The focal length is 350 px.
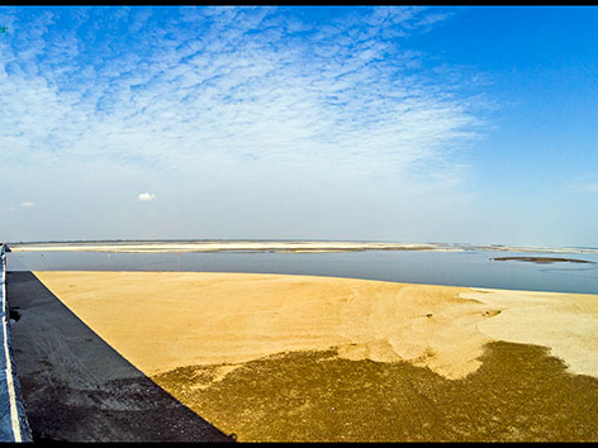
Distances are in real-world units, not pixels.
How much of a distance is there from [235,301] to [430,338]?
8.28 metres

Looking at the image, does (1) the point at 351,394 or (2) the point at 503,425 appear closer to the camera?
(2) the point at 503,425

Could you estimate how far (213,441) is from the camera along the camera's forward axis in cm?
531

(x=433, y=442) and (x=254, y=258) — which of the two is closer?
(x=433, y=442)

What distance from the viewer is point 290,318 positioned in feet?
42.0

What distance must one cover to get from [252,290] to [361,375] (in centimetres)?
1113

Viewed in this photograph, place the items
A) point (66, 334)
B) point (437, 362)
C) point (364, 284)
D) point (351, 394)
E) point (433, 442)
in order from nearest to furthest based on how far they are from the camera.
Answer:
1. point (433, 442)
2. point (351, 394)
3. point (437, 362)
4. point (66, 334)
5. point (364, 284)

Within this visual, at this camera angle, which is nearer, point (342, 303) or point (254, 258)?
point (342, 303)

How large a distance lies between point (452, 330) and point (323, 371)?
5.60m

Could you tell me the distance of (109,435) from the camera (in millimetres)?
5254

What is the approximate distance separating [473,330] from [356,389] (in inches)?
251

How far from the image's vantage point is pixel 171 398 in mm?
6659

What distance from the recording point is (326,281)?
21.6 m

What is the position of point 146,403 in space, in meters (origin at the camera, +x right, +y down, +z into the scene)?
(-2.79, 3.28, 6.41)

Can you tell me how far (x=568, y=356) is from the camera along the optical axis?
9218 millimetres

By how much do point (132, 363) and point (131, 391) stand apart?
1.59m

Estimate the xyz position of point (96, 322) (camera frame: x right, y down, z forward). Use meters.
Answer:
(-6.84, 3.34, 11.86)

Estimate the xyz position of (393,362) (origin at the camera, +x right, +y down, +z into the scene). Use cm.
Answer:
(231, 341, 870)

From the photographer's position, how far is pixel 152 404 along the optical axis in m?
6.37

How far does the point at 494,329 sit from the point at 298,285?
10344 millimetres

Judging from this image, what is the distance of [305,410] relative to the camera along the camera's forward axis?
626 cm

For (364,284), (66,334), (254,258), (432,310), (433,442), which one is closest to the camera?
(433,442)

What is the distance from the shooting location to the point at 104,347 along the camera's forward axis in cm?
935
